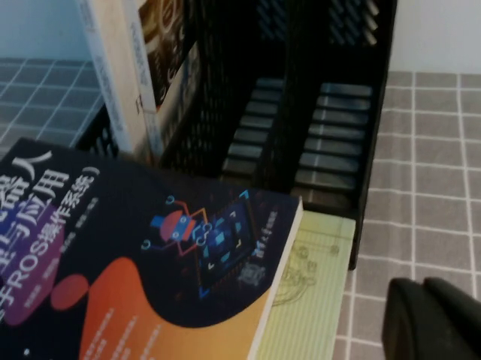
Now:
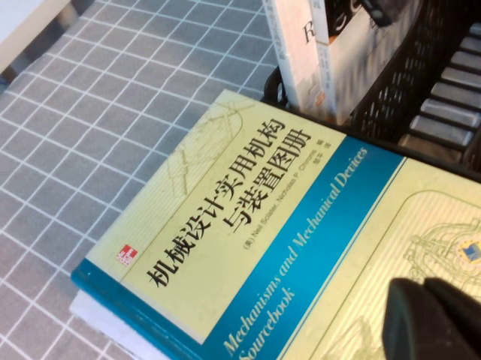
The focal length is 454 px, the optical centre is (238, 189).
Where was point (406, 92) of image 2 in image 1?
[210, 140]
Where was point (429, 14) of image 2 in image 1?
[212, 74]
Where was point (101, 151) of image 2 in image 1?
out of view
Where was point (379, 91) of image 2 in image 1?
[181, 141]
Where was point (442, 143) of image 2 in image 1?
[248, 177]
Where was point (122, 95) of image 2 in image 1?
out of view
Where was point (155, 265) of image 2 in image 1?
out of view
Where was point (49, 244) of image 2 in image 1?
out of view
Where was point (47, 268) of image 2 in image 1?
out of view
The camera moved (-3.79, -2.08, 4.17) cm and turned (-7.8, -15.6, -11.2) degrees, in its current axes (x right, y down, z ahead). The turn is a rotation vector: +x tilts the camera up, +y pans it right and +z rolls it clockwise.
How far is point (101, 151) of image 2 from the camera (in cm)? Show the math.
Same point in image 1: out of view, so can't triangulate
Depth by eye ~ 52.5 cm
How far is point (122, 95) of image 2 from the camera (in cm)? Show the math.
Same point in image 1: out of view, so can't triangulate
Depth by eye ~ 56.4 cm
